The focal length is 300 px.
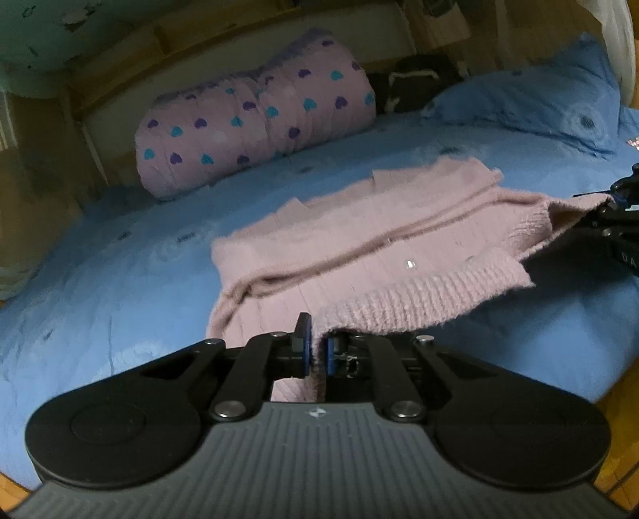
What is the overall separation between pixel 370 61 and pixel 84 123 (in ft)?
5.406

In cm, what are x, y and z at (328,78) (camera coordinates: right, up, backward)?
(2.9, 56.7, -86.5)

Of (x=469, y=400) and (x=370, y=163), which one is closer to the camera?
(x=469, y=400)

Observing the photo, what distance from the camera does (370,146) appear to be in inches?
31.78

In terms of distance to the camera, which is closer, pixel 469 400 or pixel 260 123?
pixel 469 400

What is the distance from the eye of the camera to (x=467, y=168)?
1.395ft

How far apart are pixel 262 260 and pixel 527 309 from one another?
0.284 metres

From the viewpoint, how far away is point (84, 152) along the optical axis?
3.938ft

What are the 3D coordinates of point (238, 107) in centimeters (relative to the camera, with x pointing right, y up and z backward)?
(-26.7, 47.2, -87.8)

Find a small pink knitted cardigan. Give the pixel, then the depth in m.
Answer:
(360,236), 0.367 m

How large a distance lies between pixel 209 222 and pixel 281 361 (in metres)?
0.586

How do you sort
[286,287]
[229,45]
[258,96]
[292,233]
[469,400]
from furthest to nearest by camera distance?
[229,45]
[258,96]
[292,233]
[286,287]
[469,400]

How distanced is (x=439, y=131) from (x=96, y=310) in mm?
937

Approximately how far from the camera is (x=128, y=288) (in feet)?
1.552

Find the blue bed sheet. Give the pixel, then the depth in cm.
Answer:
(120, 272), 55.9 cm

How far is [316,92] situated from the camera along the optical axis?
871 mm

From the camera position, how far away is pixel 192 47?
1104mm

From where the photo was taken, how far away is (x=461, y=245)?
297mm

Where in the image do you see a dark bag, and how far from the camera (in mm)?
[415, 84], 1136 mm

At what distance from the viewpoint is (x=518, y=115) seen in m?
0.581

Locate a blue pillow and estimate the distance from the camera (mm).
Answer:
(531,96), 551 mm
